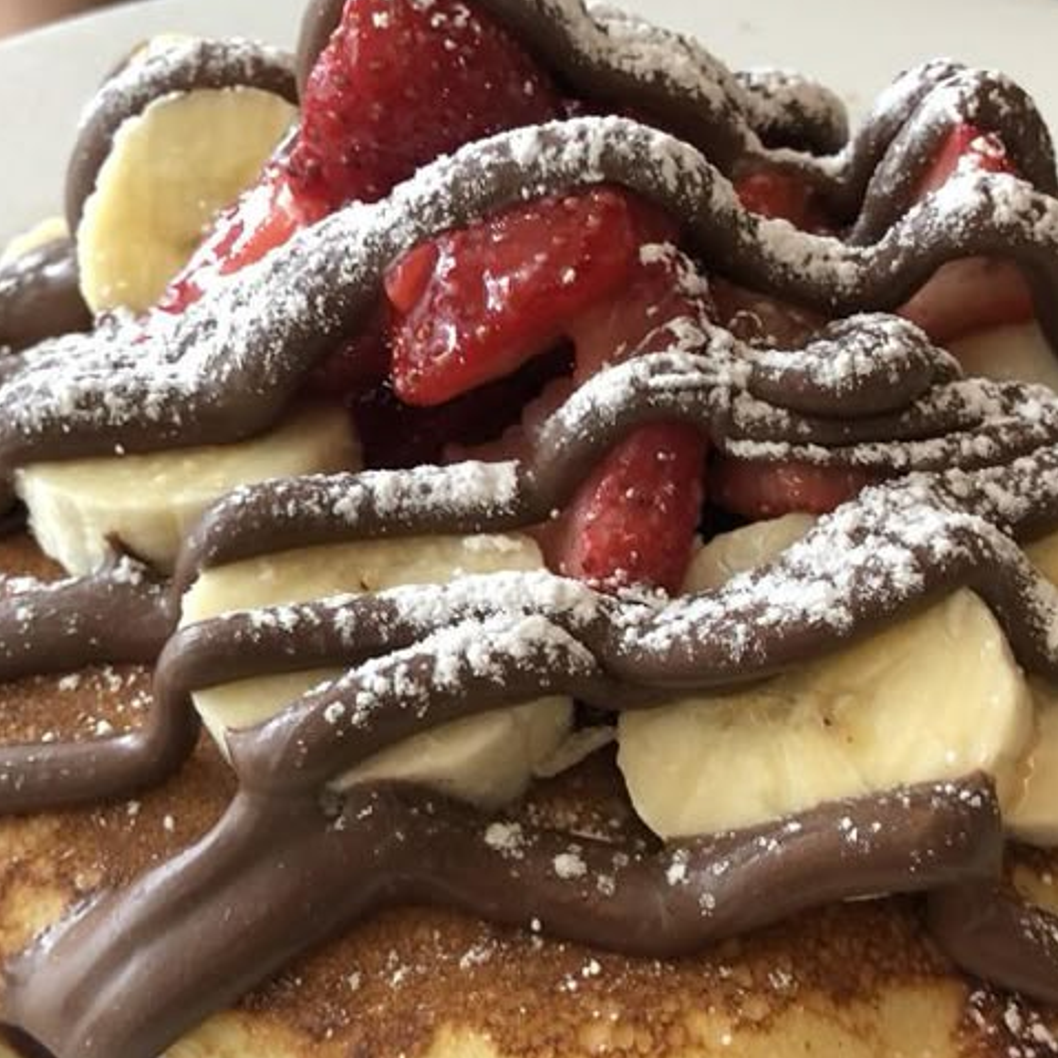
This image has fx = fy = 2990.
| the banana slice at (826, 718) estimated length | 1.4in |
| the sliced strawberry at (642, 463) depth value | 10.3in |
